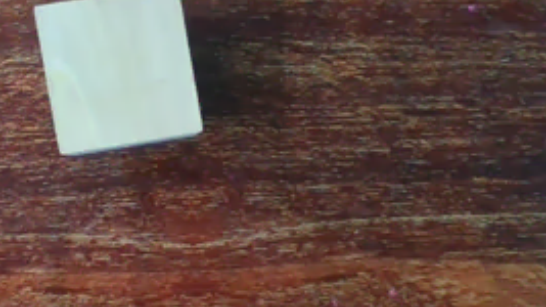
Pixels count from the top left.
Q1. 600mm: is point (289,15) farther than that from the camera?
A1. No.

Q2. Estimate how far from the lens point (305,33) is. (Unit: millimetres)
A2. Roughly 434mm.

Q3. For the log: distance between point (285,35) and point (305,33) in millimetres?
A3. Roughly 10mm.

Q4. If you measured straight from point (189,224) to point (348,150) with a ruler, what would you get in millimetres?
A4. Roughly 81mm.

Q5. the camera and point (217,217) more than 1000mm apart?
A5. No.

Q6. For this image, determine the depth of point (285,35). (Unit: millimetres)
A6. Roughly 432mm.

